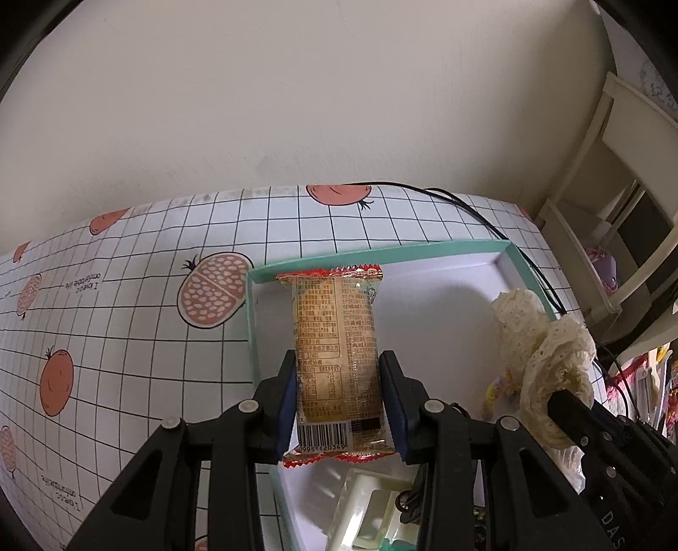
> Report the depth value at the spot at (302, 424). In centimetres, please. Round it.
Maybe 10 cm.
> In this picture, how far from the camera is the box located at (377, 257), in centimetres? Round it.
Roughly 18 cm from the viewpoint.
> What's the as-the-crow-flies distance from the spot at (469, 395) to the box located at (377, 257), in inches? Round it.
It's about 5 in.
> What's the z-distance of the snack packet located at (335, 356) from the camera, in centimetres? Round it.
Roughly 11 cm.
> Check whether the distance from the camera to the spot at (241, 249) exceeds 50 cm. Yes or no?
No
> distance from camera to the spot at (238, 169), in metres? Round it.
Maybe 0.27 m.
